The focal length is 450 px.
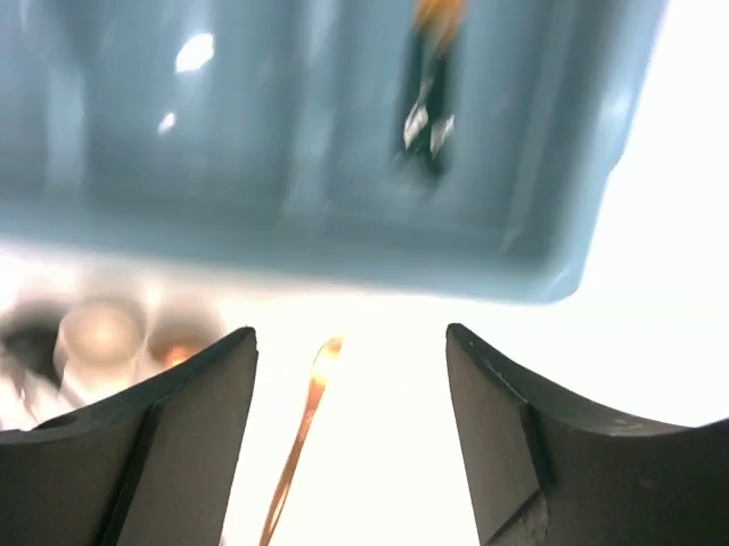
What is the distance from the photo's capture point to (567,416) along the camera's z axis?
0.071 m

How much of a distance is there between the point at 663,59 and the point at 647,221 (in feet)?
0.312

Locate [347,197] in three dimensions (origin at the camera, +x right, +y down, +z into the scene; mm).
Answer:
(-10, -44, 251)

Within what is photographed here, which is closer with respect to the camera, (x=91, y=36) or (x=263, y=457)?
(x=91, y=36)

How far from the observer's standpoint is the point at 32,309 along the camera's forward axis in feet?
0.972

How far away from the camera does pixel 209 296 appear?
0.971 feet

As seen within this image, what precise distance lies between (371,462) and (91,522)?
11.68 inches

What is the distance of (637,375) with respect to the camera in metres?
0.319

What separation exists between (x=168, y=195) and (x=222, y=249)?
53 mm

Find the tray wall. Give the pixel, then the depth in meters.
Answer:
(285,228), 0.207 meters

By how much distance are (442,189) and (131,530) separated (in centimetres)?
23.6

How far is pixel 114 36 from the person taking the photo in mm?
220

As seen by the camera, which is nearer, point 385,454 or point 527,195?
point 527,195

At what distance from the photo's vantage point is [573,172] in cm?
19.9

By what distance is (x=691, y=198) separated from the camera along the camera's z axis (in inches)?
11.13

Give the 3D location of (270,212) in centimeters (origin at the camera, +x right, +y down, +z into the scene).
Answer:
(-4.7, -3.2, 22.1)

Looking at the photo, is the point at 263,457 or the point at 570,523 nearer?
the point at 570,523

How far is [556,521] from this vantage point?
66 millimetres
